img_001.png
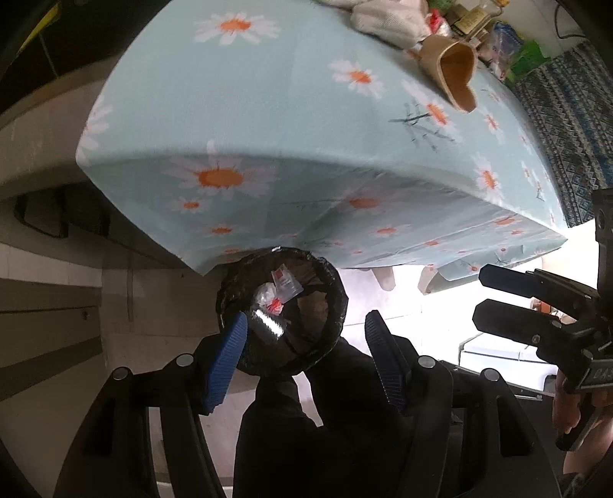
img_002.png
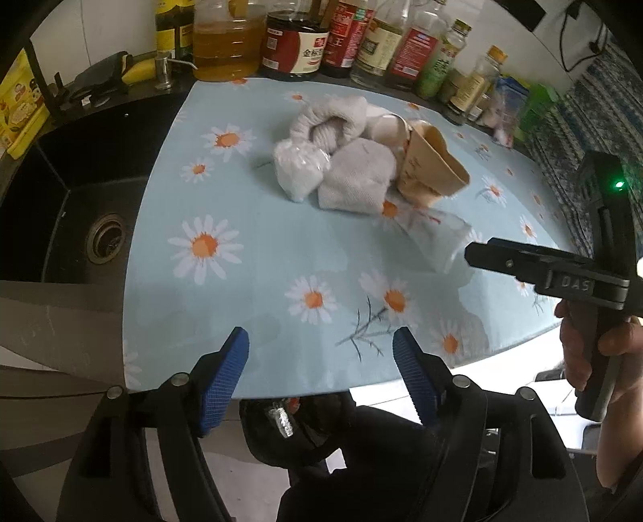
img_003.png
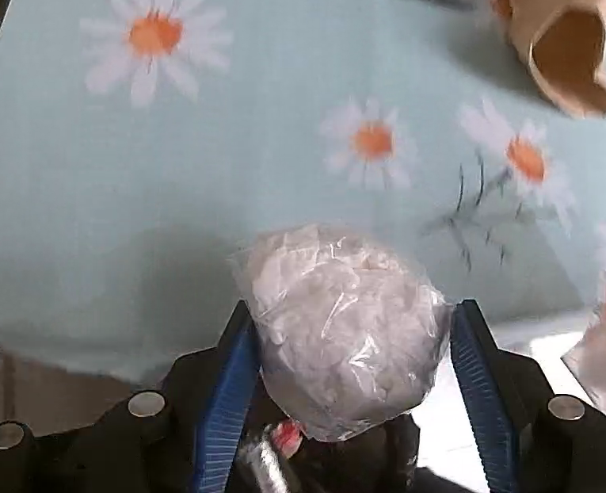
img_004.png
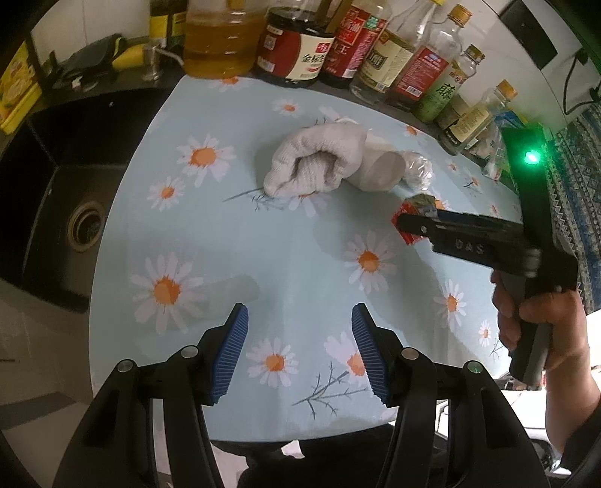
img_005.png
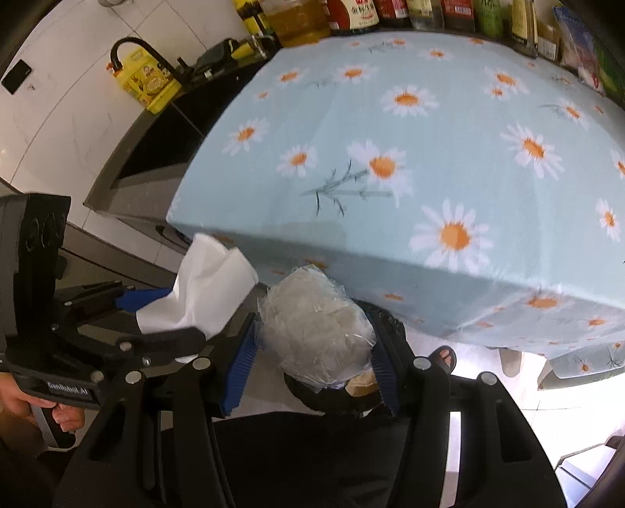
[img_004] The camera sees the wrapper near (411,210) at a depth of 20.9 cm.
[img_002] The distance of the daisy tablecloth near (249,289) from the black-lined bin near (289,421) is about 47.8 cm.
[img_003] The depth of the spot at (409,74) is 20.3 cm.
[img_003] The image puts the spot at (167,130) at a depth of 17.6 cm.
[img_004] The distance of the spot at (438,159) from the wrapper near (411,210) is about 20.7 cm.
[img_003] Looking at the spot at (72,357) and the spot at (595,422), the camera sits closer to the spot at (595,422).
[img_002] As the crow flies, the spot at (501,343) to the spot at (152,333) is 35.6 cm.
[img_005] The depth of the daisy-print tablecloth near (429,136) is 16.1 cm.
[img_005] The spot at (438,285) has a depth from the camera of 15.8 cm.
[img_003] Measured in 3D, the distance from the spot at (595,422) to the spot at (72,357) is 15.2 cm.
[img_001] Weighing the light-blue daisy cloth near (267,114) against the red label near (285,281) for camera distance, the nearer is the light-blue daisy cloth.
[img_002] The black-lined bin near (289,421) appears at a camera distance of 51.3 cm.
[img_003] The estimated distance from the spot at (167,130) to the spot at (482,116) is 13.6 cm.
